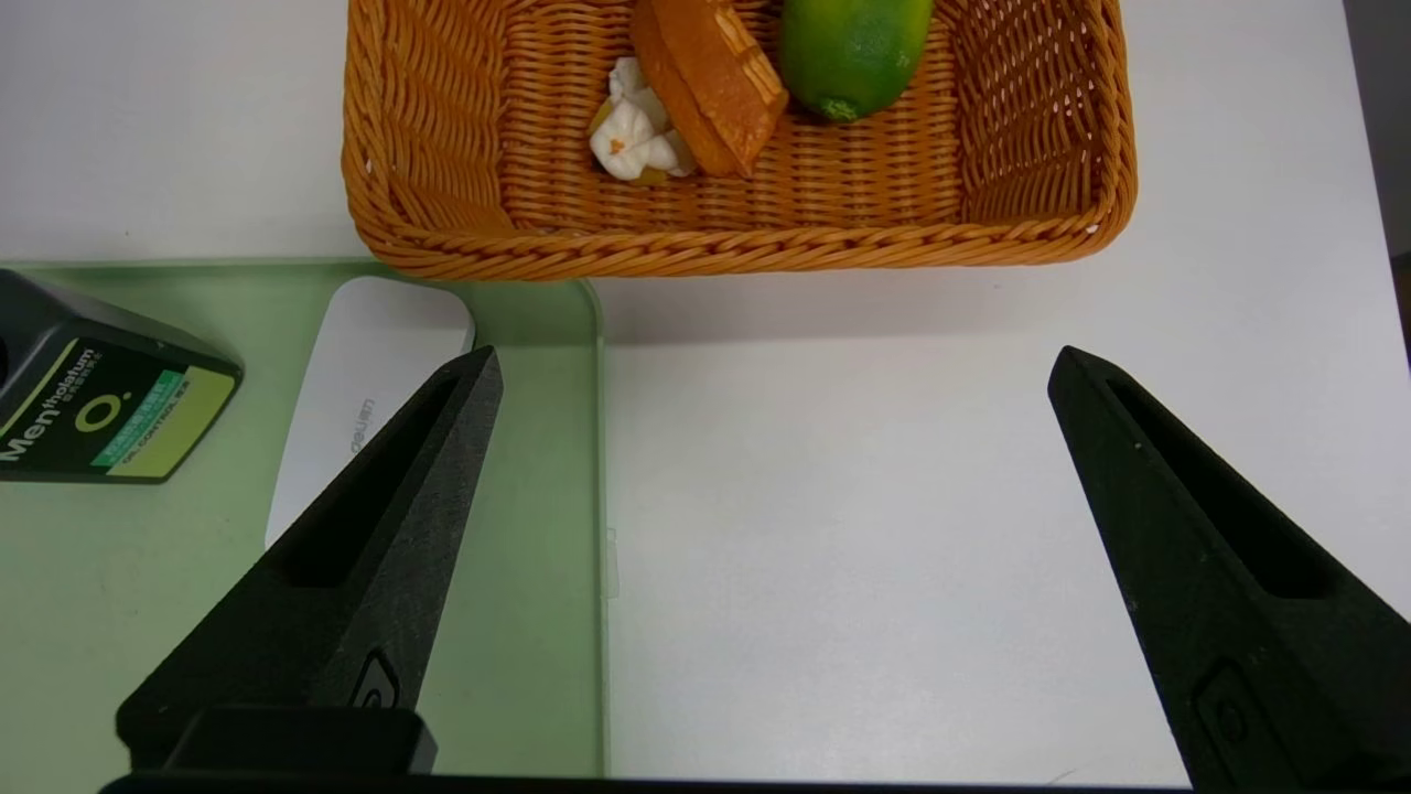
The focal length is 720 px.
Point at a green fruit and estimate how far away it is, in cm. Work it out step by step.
Location: (850, 40)
Edges: (779, 60), (919, 60)
Apparent size = 919 − 779 = 140 px
Real size ≈ 5.9 cm
Depth = focal length × real size ÷ apparent size = 720 × 5.9 ÷ 140 = 30.3 cm
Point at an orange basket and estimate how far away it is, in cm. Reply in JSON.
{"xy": [982, 178], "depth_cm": 33.6}
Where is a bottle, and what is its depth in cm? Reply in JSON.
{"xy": [115, 384], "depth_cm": 25.6}
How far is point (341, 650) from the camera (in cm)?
6.8
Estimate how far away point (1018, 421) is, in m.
0.345
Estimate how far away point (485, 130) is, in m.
0.329
